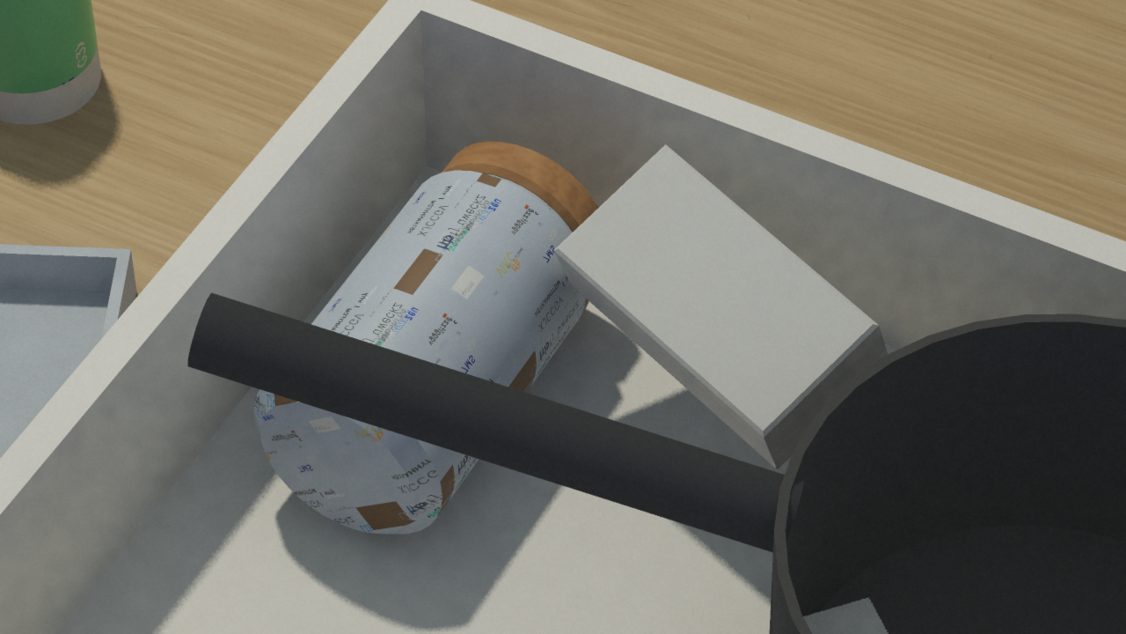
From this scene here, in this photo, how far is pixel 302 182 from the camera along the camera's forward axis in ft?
3.243

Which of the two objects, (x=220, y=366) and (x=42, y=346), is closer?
(x=220, y=366)

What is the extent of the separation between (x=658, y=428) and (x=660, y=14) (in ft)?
0.647

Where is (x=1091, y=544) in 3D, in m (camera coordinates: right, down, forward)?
(0.162, 0.070, 0.964)

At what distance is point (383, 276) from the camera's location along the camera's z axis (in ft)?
3.137

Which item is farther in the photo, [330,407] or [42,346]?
[42,346]

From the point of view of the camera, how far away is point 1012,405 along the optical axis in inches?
36.57

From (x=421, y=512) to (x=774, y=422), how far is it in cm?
11.0

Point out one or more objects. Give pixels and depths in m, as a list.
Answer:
- jar (442,307): 0.947 m

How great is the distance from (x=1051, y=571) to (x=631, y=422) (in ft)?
0.465

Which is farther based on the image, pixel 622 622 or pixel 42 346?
pixel 42 346

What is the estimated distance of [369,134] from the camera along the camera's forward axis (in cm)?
102.3

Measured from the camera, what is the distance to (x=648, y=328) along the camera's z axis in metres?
0.940

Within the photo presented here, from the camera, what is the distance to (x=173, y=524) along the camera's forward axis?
97.3 cm

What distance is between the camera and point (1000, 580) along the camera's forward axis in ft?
3.133

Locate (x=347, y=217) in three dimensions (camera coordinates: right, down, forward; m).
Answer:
(-0.071, -0.033, 1.031)

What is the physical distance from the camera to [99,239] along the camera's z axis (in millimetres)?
1058

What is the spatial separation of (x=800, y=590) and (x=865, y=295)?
0.426ft
